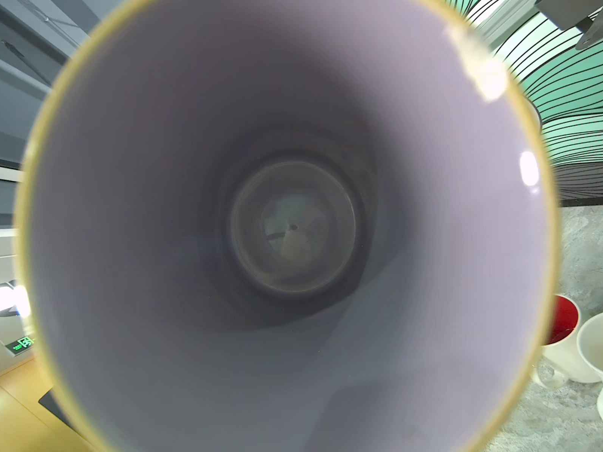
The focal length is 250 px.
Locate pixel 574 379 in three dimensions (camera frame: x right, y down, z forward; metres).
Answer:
(0.379, 0.201, 0.371)

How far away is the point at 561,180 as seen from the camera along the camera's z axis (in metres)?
0.576

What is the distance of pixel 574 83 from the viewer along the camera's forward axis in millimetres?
423

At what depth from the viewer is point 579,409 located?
0.355 meters

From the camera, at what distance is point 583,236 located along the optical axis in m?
0.500

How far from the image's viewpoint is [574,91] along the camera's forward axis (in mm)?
433

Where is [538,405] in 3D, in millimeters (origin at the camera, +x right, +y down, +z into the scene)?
(349, 248, 393)

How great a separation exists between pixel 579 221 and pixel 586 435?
0.374 m

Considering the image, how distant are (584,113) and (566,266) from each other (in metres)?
0.254

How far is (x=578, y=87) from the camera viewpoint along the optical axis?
1.394ft

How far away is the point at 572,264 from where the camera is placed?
484mm

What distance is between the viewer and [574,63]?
402mm

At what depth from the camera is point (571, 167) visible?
0.538 meters

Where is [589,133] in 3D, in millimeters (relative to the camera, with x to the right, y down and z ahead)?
(508, -154, 468)
